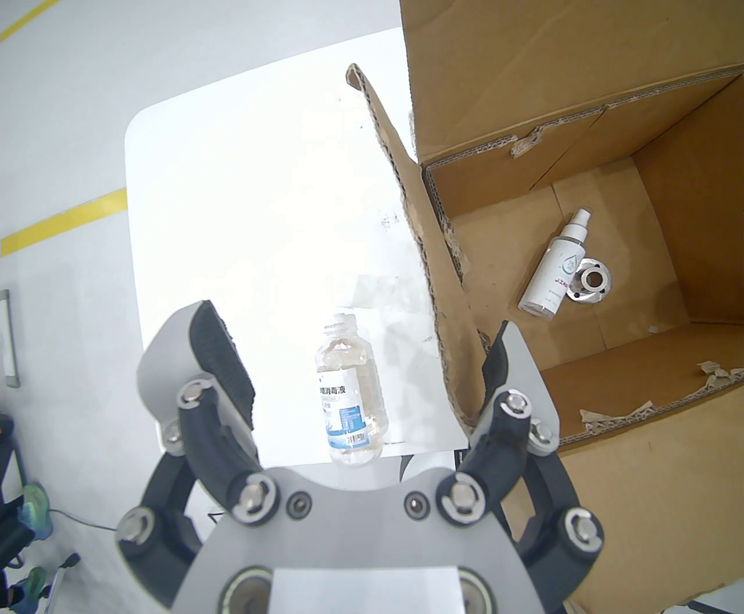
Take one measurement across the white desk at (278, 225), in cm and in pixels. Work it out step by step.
Actual size: about 58.6 cm
Edge pixels: (254, 70), (315, 462)
Size in pixels = sqrt((315 - 254)^2 + (462 - 70)^2) = 397 px
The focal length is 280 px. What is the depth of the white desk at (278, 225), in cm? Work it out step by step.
Depth = focal length * actual size / size in pixels = 280 * 58.6 / 397 = 41.3 cm
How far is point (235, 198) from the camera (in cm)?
40.4
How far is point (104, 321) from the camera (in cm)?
112.6
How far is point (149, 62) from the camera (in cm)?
111.8
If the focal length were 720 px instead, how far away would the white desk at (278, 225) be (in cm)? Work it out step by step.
Depth = focal length * actual size / size in pixels = 720 * 58.6 / 397 = 106.3 cm
